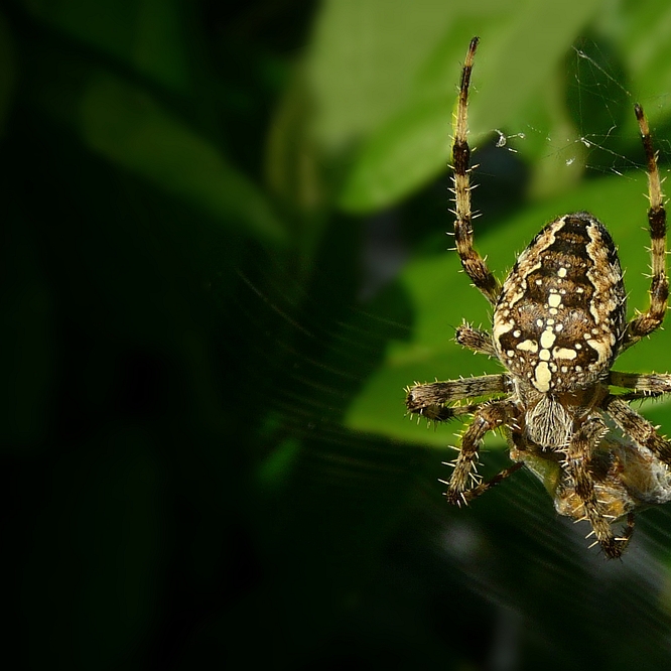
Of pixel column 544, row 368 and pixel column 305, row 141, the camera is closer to pixel column 544, row 368.
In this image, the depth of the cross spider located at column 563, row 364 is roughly 0.076 m.
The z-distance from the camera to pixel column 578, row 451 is 0.084 m.
